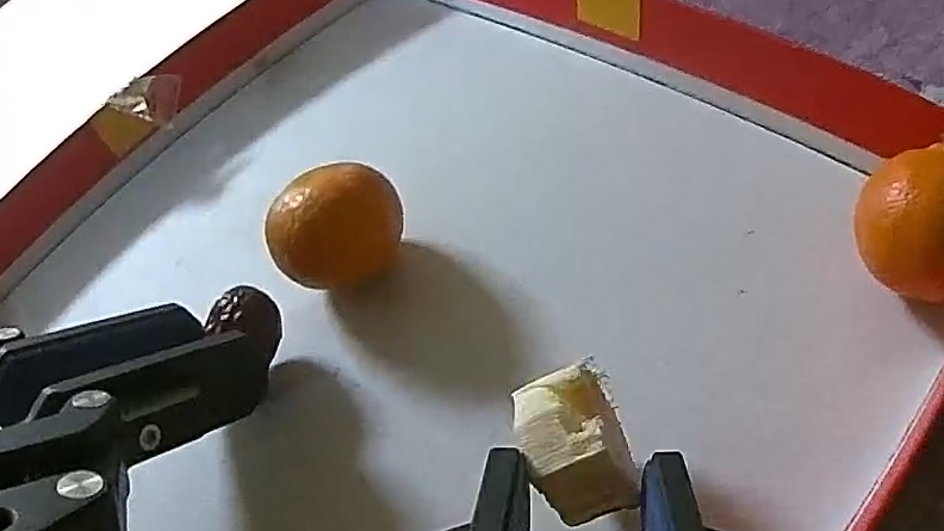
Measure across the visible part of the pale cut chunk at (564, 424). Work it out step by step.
Actual span ≈ 2.6 cm
Edges: (545, 376), (601, 514)
Span in pixels = √((601 − 545)² + (514 − 376)²) = 149 px
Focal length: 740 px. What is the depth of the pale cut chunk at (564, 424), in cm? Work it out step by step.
Distance from the camera = focal length × actual span ÷ span in pixels = 740 × 2.6 ÷ 149 = 12.9 cm
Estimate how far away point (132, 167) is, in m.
0.230
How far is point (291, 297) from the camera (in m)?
0.180
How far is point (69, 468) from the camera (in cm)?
8.9
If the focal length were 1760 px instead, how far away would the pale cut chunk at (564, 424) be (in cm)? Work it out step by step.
Distance from the camera = focal length × actual span ÷ span in pixels = 1760 × 2.6 ÷ 149 = 30.7 cm
